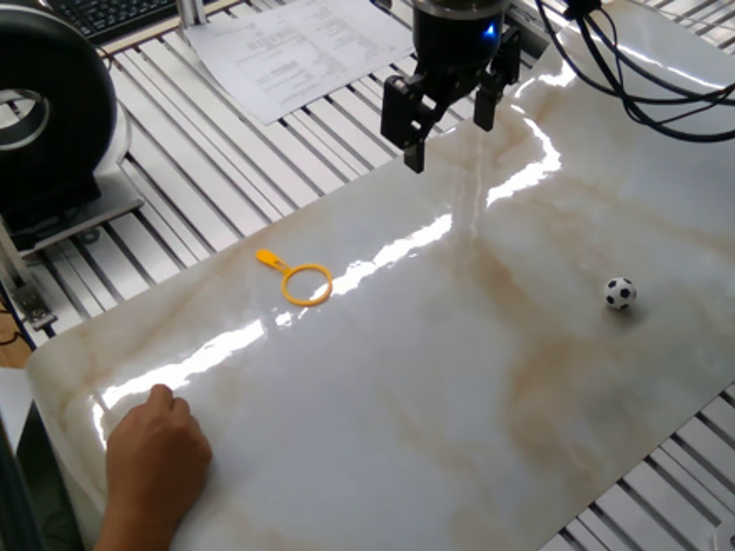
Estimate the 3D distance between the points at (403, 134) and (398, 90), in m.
0.041
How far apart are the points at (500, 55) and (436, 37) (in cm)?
11.4
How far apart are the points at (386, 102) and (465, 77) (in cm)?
7.6
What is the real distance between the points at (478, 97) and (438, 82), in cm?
9.6
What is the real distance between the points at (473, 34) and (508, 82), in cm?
12.2
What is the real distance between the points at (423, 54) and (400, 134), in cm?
6.9
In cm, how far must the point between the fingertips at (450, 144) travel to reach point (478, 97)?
5.2
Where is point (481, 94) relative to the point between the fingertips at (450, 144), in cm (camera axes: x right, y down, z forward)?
3.0, -4.6, -0.7
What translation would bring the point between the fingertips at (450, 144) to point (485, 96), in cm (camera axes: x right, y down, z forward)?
3.3, -4.4, -1.0
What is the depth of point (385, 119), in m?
0.672
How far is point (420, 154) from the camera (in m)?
0.705
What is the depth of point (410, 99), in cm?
64.4
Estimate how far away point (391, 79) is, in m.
0.644
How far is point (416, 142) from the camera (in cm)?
69.7
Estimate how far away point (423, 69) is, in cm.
65.3
